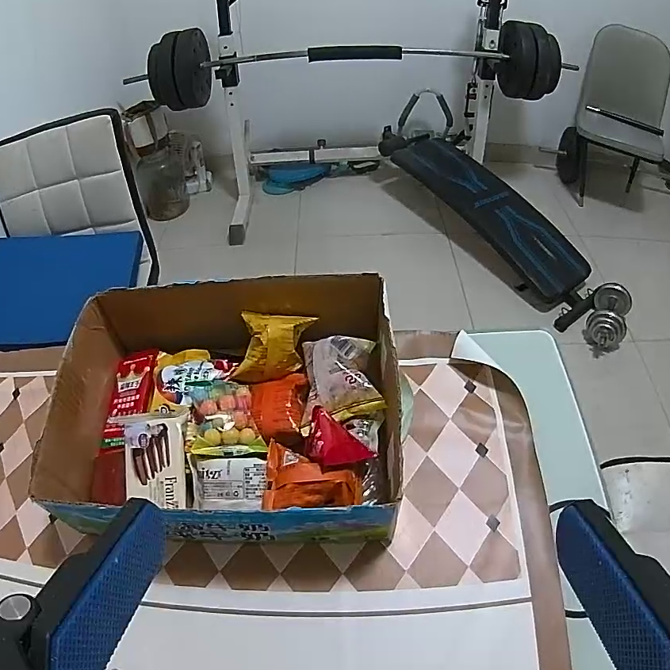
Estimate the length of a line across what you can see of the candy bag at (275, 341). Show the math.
True span: about 6.9 cm
Endpoints: (269, 380), (279, 316)
Apparent span = sqrt((279 - 269)^2 + (380 - 316)^2) = 65 px
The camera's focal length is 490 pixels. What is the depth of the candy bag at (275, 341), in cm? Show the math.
Depth = focal length * true span / apparent span = 490 * 6.9 / 65 = 52.0 cm
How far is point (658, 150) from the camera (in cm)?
161.6
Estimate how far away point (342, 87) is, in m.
1.79
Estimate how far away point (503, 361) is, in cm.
57.0
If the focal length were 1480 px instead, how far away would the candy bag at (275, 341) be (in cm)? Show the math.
Depth = focal length * true span / apparent span = 1480 * 6.9 / 65 = 157.1 cm
